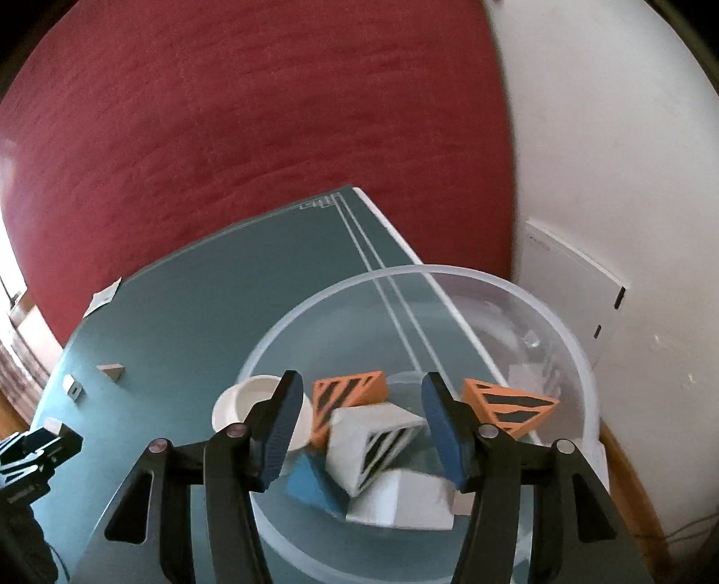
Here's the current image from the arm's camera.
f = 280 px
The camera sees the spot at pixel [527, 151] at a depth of 59.2 cm.
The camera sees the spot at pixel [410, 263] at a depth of 28.5 cm.
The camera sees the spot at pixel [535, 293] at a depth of 77.4 cm.
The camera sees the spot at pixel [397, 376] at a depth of 18.5 cm.
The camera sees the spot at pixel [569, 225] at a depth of 55.3 cm.
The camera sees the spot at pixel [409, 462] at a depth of 13.7 cm.
